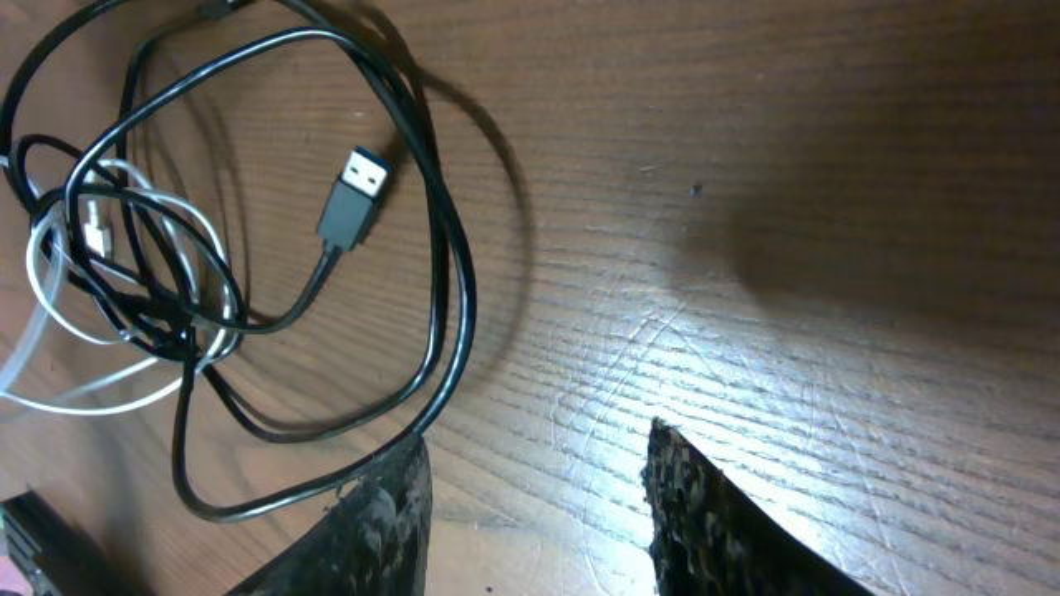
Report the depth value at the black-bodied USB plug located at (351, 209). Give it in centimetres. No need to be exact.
17 cm

